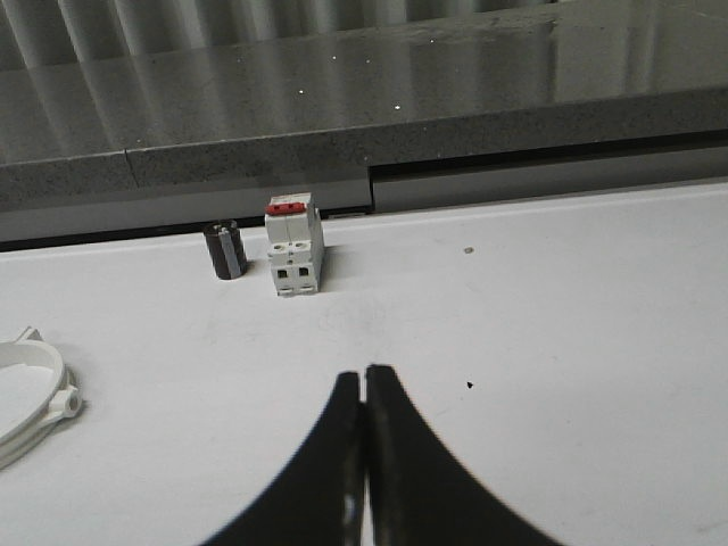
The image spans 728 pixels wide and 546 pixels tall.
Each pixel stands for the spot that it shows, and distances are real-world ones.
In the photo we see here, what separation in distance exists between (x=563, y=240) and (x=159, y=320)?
35.0cm

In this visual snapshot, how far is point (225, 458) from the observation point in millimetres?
328

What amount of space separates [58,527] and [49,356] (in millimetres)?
153

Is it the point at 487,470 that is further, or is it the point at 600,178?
the point at 600,178

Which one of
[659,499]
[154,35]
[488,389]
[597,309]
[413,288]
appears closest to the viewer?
[659,499]

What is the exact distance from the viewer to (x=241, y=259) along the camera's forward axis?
504mm

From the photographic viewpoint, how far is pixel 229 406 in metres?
0.365

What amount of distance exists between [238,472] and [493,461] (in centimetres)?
14.2

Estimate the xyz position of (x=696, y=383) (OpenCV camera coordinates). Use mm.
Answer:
(198, 73, 333)

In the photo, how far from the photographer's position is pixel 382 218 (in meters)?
0.571

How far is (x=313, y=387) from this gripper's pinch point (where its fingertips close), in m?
0.261

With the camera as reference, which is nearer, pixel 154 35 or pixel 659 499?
pixel 659 499

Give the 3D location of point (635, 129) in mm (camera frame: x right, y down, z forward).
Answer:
(252, -120, 518)

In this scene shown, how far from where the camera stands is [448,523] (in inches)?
2.50

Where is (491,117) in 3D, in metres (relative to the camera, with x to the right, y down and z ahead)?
(0.121, -0.131, 0.516)

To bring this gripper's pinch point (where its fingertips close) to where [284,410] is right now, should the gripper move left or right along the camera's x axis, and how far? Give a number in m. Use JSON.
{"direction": "left", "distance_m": 0.051}

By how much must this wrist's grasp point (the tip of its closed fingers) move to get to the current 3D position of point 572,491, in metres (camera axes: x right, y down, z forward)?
(0.103, 0.084, 0.166)

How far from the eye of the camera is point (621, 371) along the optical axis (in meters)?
0.349

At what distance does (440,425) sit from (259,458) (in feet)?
0.349

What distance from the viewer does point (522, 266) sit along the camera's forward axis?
464 millimetres

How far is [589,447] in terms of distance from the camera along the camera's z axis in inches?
11.95

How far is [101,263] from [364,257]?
26.7cm

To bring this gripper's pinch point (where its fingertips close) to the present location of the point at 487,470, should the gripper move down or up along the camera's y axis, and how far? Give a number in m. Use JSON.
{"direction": "down", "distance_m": 0.080}

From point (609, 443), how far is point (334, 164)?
0.345 meters

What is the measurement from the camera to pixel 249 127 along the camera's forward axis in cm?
56.4

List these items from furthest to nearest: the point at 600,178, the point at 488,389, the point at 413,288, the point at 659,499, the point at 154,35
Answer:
1. the point at 154,35
2. the point at 600,178
3. the point at 413,288
4. the point at 488,389
5. the point at 659,499
